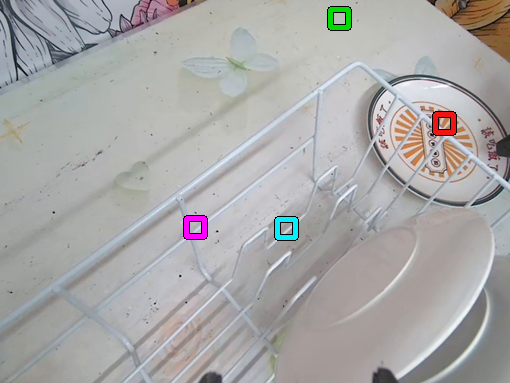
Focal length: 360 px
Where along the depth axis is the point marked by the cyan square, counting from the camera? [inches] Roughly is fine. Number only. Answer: 15
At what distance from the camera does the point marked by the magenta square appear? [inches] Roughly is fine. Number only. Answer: 15
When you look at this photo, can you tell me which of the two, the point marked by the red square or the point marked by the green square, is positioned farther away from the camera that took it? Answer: point marked by the green square
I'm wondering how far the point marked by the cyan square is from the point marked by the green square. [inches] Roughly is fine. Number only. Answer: 13
